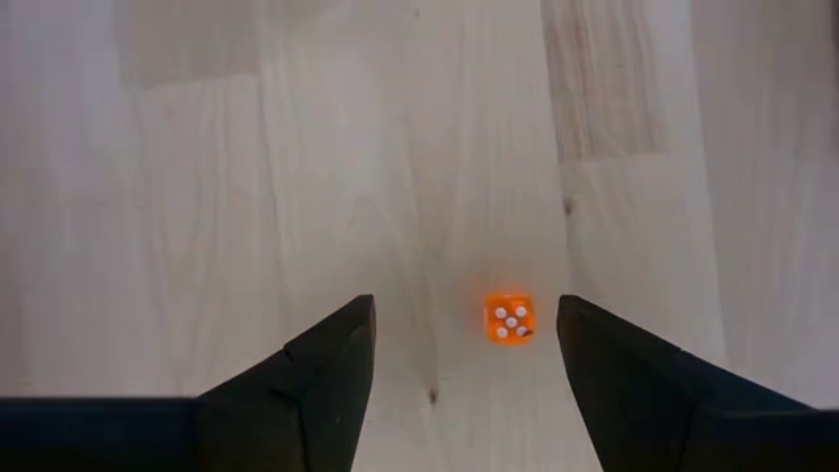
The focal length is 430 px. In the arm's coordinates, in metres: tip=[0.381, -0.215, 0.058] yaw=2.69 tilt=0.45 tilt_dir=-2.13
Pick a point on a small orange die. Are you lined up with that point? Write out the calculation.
Small orange die: pixel (507, 308)
Where the gripper would land: (447, 308)
Error right in the picture ~ 0.019 m
Error up in the picture ~ 0.000 m
Picture right, in the arm's axes = (cos(yaw), sin(yaw)) = (cos(2.69), sin(2.69)) = (-0.900, 0.436)
Picture up, in the arm's axes = (-sin(yaw), cos(yaw)) = (-0.436, -0.900)
Move = error right * picture right + error up * picture up = 0.019 * (-0.900, 0.436) + 0.000 * (-0.436, -0.900) = (-0.017, 0.008) m
Goal = tip + move = (0.381, -0.215) + (-0.017, 0.008) = (0.364, -0.207) m
Distance to move = sqrt((-0.017)**2 + 0.008**2) = 0.019 m
Lined up (within 0.02 m)? 0.019 < 0.02, so yes
